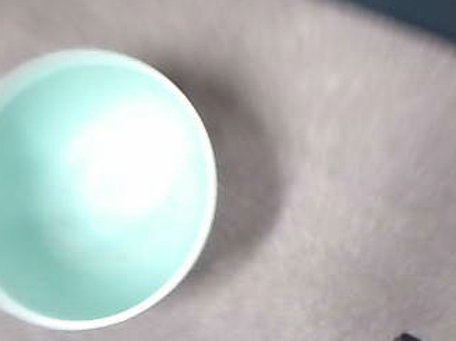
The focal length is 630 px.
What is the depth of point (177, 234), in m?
0.30
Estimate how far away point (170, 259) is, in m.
0.29
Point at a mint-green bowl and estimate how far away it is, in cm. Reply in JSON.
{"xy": [82, 187], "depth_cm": 32.9}
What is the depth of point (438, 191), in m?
0.29
